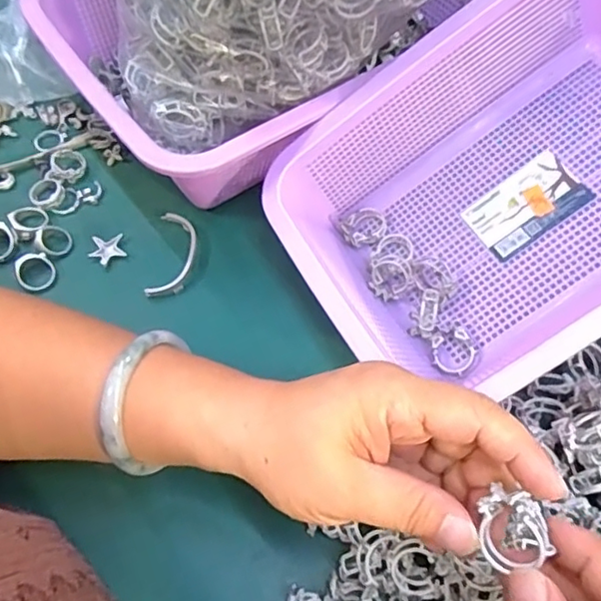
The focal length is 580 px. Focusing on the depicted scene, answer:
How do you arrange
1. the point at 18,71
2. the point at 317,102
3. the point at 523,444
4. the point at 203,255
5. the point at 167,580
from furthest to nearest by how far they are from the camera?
the point at 18,71 → the point at 203,255 → the point at 317,102 → the point at 167,580 → the point at 523,444

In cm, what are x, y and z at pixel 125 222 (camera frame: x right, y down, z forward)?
(-12.0, -5.4, 39.9)

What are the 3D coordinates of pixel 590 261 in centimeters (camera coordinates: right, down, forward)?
(17.4, -2.4, 34.8)

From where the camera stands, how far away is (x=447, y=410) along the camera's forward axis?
8.39 inches

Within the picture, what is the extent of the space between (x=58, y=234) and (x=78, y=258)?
0.89 inches

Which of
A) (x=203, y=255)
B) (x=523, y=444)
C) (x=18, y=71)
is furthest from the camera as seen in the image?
(x=18, y=71)

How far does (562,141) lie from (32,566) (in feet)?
1.216

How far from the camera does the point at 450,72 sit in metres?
0.359

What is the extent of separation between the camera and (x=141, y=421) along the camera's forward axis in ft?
0.813

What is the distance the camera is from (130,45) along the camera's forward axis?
0.373 metres

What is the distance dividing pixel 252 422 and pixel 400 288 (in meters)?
0.172

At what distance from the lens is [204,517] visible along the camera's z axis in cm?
30.7

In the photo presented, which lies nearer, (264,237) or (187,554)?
(187,554)

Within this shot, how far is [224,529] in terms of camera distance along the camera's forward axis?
305 mm

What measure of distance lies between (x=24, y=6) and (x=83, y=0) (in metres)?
0.043

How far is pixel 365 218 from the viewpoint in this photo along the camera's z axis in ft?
1.293

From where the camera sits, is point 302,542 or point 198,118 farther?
point 198,118

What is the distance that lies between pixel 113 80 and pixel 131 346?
27.0cm

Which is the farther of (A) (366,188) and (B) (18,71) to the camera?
(B) (18,71)

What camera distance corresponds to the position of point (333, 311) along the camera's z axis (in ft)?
1.126

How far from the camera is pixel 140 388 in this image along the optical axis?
0.254 metres

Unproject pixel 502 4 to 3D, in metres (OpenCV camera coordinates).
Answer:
(0.118, -0.173, 0.339)

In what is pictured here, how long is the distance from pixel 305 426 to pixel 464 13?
0.262 metres
